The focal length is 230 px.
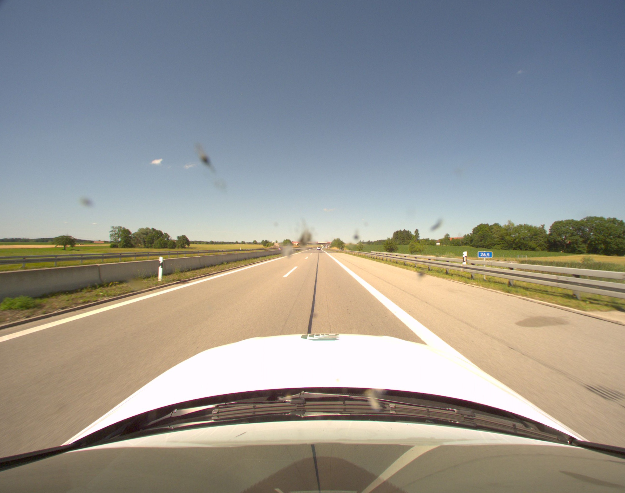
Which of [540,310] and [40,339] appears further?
[540,310]

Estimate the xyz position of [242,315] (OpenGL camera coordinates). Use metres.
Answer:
(-1.64, -1.54, -5.14)

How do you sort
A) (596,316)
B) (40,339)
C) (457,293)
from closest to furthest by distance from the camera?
(40,339), (596,316), (457,293)

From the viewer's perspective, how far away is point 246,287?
8790mm

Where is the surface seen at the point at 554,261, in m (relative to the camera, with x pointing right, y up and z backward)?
(52.61, -3.61, -51.81)

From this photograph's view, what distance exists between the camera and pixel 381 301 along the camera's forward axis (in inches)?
259

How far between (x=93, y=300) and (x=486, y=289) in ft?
39.8

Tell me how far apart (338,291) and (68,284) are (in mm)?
8483

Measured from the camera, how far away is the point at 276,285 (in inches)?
364

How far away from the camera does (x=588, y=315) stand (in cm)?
486

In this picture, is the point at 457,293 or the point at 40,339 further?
the point at 457,293

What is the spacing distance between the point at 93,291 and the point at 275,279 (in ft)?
20.5

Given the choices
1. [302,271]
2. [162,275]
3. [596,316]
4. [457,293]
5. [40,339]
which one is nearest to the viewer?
[40,339]

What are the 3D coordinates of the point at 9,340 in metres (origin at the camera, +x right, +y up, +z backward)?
(-5.16, -1.59, -3.93)

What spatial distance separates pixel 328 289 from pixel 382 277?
4.09 m

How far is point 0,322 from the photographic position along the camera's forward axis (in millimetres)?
4816

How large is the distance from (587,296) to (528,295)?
4.16 feet

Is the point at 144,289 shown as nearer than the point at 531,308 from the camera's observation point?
No

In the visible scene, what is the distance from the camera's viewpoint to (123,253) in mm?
25218

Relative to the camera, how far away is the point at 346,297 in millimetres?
6880

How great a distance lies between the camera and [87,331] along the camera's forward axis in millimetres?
4290

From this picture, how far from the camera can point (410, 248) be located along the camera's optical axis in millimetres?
67163

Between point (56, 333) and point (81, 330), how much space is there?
324 millimetres
